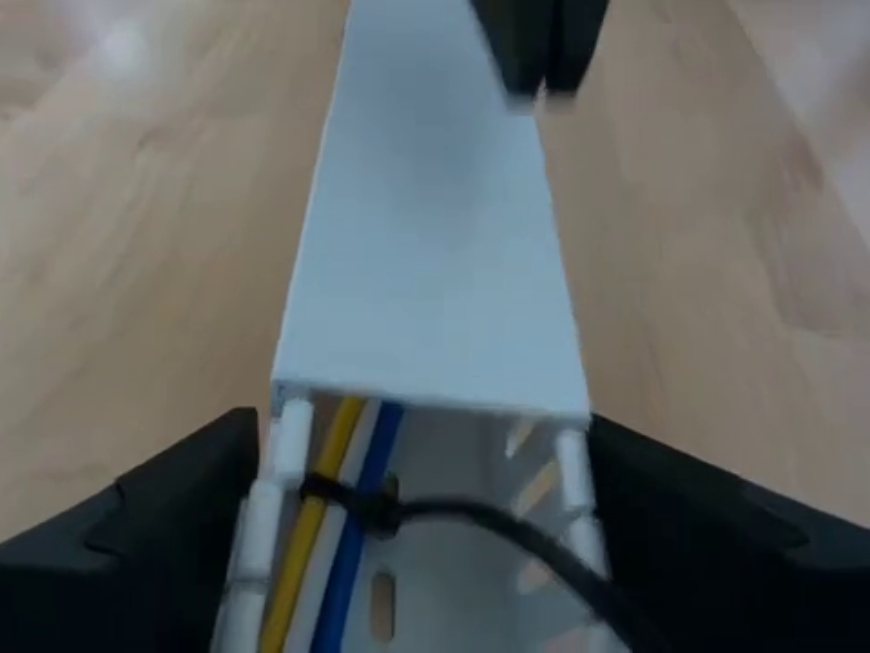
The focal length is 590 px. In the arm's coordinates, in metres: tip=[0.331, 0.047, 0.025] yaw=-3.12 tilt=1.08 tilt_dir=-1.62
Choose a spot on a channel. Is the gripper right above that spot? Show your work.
Channel: at (439, 256)
Where the gripper would land: (415, 434)
Offset right in the picture: about 0.003 m
Offset up in the picture: about 0.026 m
Picture right, in the arm's axes = (cos(yaw), sin(yaw)) = (cos(-3.12), sin(-3.12)) = (-1.000, -0.022)
Picture up, in the arm's axes = (-sin(yaw), cos(yaw)) = (0.022, -1.000)
Move = offset right * picture right + offset up * picture up = 0.003 * (-1.000, -0.022) + 0.026 * (0.022, -1.000) = (-0.002, -0.026) m
Goal = tip + move = (0.331, 0.047) + (-0.002, -0.026) = (0.329, 0.021) m
Distance to move = sqrt((-0.002)^2 + (-0.026)^2) = 0.026 m
Lined up (within 0.02 m)? 0.026 >= 0.02, so no
